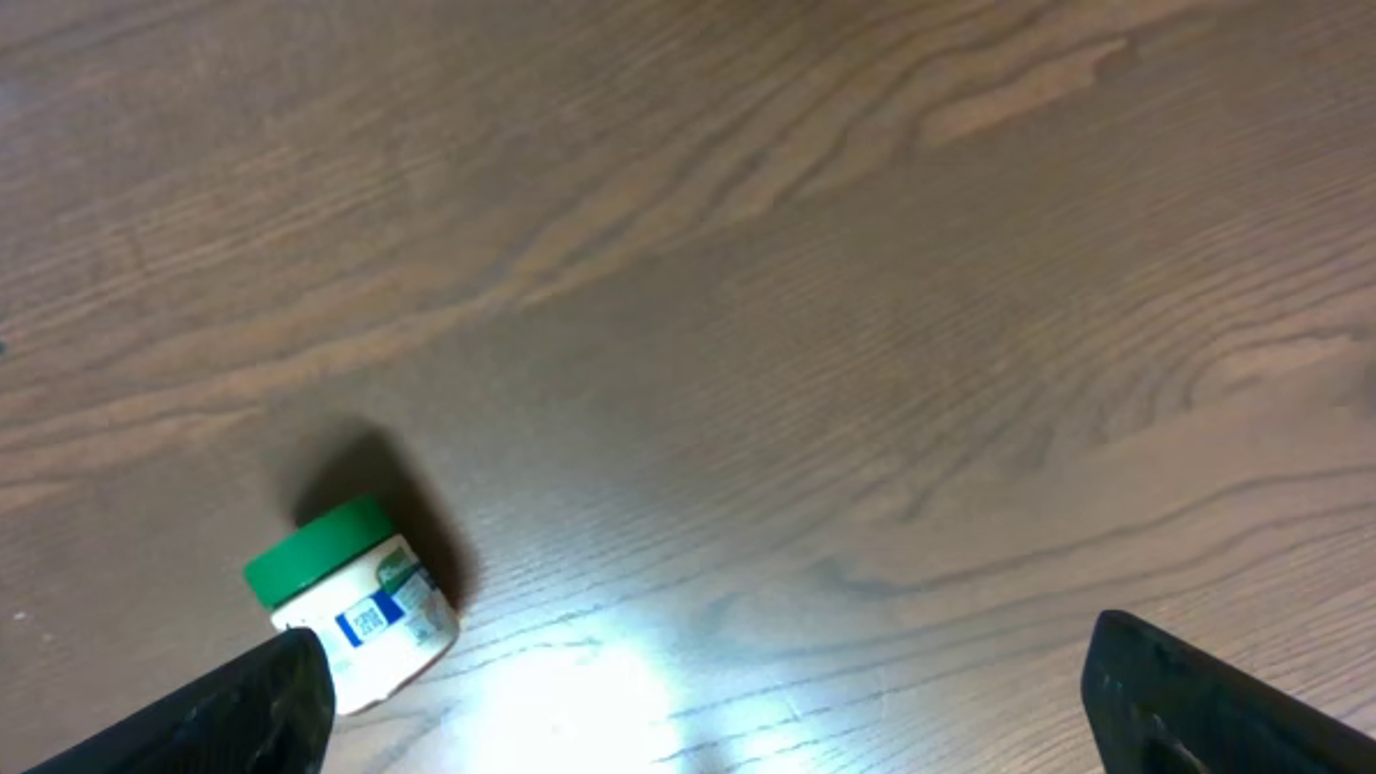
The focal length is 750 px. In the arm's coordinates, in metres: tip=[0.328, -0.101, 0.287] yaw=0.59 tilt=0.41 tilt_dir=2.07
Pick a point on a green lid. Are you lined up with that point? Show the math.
Green lid: at (312, 553)
Where the gripper would land: (673, 467)
Error right in the picture ≈ -0.158 m
Error up in the picture ≈ -0.034 m
Picture right, in the arm's axes = (cos(yaw), sin(yaw)) = (cos(0.59), sin(0.59)) = (0.831, 0.556)
Picture up, in the arm's axes = (-sin(yaw), cos(yaw)) = (-0.556, 0.831)
Move = error right * picture right + error up * picture up = -0.158 * (0.831, 0.556) + (-0.034) * (-0.556, 0.831) = (-0.112, -0.116) m
New position = tip + move = (0.328, -0.101) + (-0.112, -0.116) = (0.216, -0.217) m
Distance to move = sqrt((-0.112)^2 + (-0.116)^2) = 0.161 m
Lined up (within 0.02 m)? 0.161 >= 0.02, so no
